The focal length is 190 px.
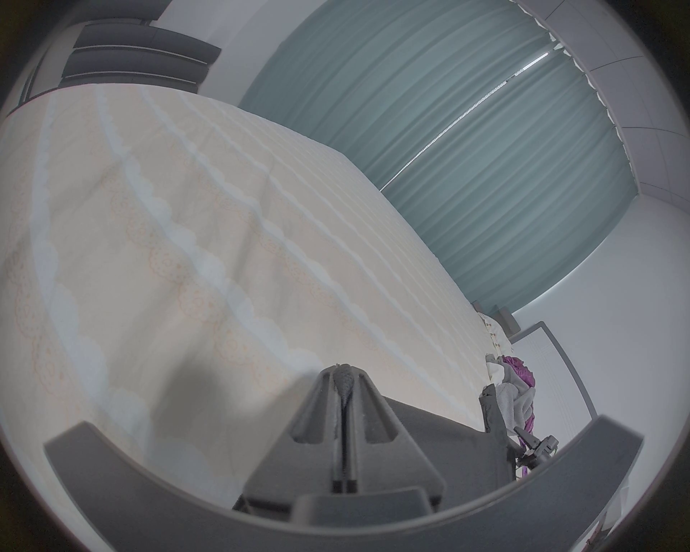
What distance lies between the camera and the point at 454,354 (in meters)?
0.317

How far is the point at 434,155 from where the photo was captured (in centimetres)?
116.1

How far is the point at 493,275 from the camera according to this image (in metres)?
1.424

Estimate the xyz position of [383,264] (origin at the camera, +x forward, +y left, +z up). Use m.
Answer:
(0.300, -0.064, 0.019)

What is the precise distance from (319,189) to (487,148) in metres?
1.544

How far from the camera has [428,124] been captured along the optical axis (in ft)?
3.523

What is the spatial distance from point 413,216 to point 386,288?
1330mm

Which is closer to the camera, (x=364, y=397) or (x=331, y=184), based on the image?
(x=364, y=397)

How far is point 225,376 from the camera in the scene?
0.072 meters

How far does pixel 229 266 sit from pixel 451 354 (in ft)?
1.202

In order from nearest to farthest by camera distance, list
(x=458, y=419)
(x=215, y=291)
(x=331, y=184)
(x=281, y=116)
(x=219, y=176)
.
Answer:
1. (x=215, y=291)
2. (x=219, y=176)
3. (x=458, y=419)
4. (x=331, y=184)
5. (x=281, y=116)

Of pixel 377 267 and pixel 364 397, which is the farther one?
pixel 377 267

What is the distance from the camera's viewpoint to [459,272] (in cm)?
149.2

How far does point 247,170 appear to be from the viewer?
18.3cm

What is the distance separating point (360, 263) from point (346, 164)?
789 millimetres

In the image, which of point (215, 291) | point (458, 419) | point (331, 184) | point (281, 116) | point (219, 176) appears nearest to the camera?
point (215, 291)

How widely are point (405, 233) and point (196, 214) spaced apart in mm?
710

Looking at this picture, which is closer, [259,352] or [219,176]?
[259,352]

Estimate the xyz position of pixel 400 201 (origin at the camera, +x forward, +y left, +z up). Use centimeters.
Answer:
(136.8, -43.9, 59.0)

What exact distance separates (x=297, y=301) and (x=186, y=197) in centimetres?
11.6

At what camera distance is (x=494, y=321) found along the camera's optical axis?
3.793ft

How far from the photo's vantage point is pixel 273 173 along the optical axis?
0.225m

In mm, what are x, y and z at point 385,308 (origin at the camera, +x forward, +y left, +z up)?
(223, -51, -39)
